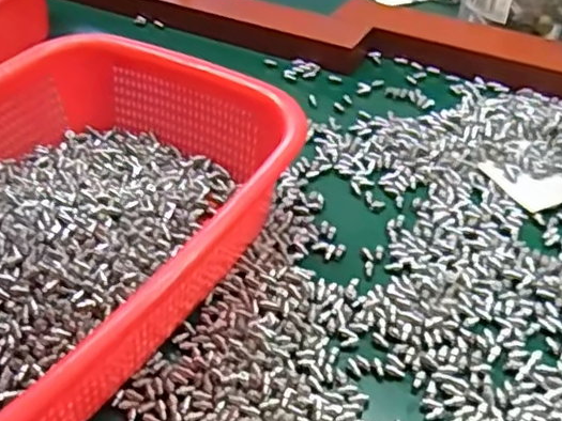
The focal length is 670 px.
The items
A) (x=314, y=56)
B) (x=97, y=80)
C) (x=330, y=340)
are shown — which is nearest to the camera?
(x=330, y=340)

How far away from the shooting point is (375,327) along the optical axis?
358mm

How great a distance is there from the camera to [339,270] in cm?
38.9

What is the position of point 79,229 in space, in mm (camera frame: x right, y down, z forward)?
(-111, 10, 361)

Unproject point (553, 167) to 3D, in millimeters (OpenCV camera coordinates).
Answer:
(171, -27, 451)

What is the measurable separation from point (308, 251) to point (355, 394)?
3.91 inches

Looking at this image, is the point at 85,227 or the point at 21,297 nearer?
the point at 21,297

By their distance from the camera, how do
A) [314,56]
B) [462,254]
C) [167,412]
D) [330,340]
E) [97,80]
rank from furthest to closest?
[314,56] > [97,80] > [462,254] > [330,340] > [167,412]

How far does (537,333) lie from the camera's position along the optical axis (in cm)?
35.8

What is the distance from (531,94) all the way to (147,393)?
1.176ft

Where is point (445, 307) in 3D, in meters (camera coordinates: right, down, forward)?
(0.086, 0.052, 0.367)

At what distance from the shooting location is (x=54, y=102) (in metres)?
0.46

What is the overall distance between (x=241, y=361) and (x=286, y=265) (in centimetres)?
7.5

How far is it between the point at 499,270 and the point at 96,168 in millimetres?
252

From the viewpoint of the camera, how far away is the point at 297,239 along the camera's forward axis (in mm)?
406

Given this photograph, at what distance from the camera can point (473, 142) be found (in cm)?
46.5

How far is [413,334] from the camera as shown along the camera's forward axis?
353 millimetres

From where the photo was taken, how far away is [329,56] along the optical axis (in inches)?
22.27

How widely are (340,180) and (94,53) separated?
0.18m

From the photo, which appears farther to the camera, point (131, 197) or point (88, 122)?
point (88, 122)

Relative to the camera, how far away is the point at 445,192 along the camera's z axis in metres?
0.44

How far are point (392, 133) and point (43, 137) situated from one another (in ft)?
0.80

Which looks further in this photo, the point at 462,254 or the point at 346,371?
the point at 462,254
